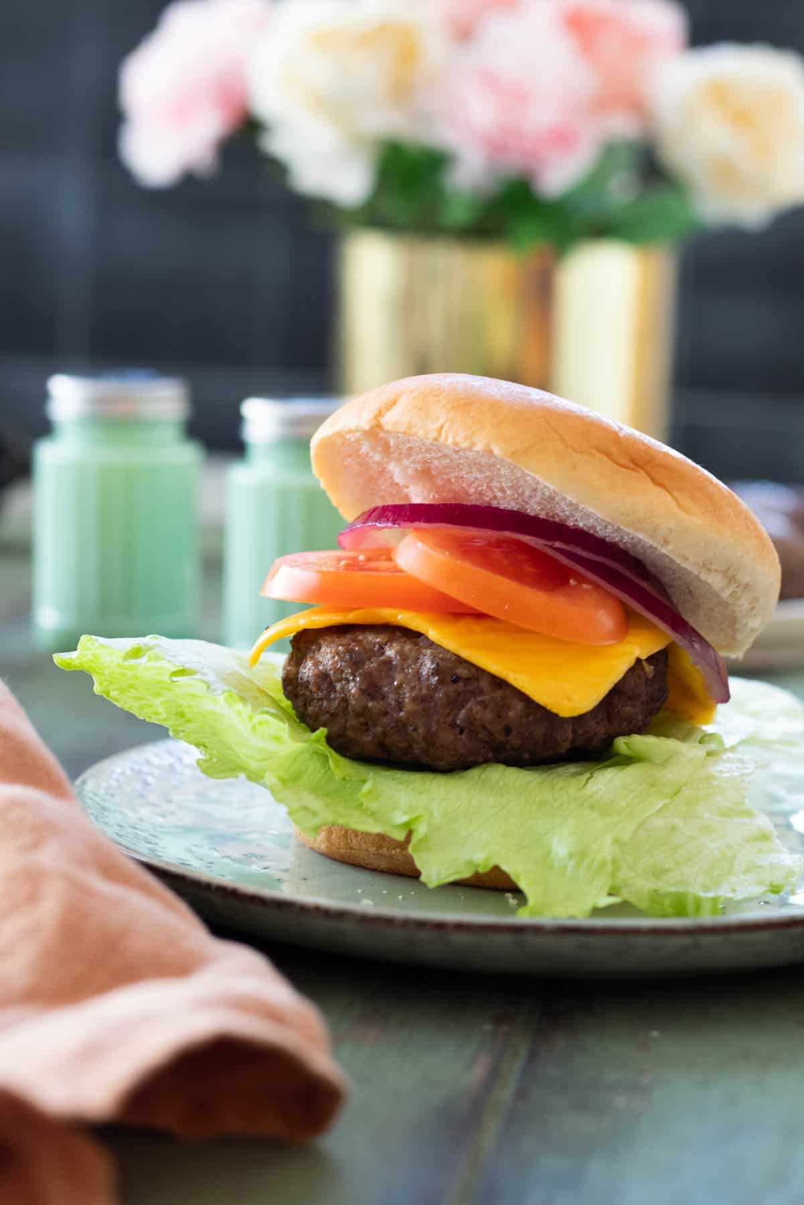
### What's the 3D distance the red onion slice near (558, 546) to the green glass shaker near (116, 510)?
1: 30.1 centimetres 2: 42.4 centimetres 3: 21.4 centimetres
1

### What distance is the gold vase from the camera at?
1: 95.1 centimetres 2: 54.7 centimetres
1

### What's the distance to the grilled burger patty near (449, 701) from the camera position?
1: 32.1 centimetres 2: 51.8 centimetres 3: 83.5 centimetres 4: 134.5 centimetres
2

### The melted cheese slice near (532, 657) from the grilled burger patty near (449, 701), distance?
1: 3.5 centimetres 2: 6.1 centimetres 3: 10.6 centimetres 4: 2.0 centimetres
4

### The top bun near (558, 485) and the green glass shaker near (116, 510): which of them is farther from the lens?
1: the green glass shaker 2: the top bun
1

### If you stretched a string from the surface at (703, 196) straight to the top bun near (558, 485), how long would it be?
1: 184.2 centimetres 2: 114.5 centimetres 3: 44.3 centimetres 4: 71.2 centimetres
3

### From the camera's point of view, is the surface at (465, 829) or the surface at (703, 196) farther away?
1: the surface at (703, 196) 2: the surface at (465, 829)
1

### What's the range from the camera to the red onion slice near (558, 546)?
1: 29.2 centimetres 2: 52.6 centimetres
2

